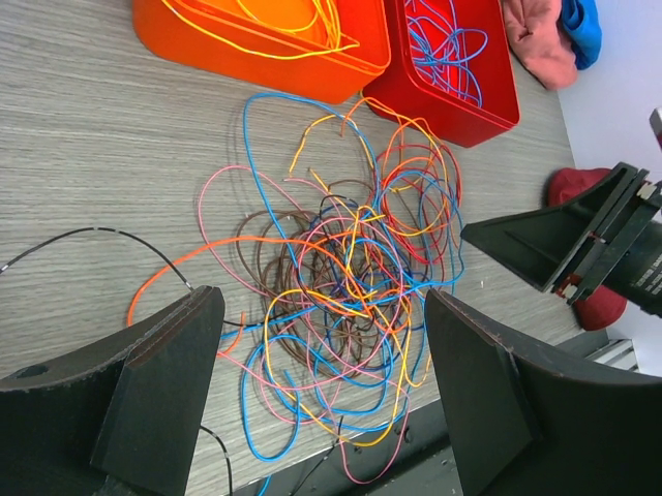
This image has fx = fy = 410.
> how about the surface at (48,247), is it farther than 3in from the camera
yes
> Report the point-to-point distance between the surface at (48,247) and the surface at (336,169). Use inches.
8.5
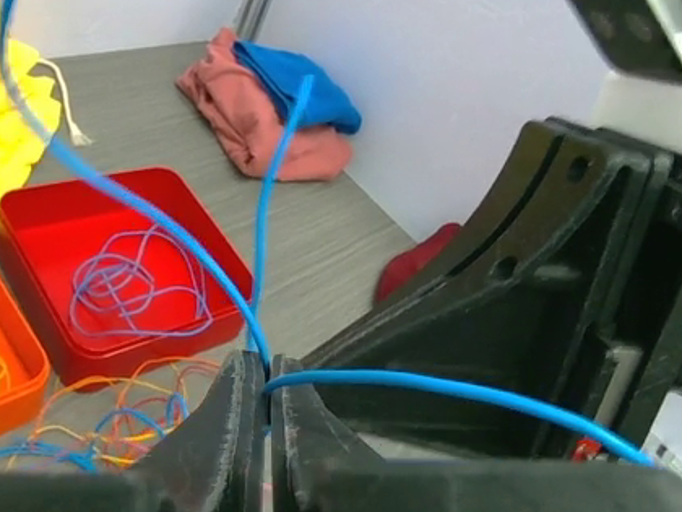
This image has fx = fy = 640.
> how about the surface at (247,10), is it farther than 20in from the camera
yes
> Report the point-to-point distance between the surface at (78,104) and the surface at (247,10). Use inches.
12.9
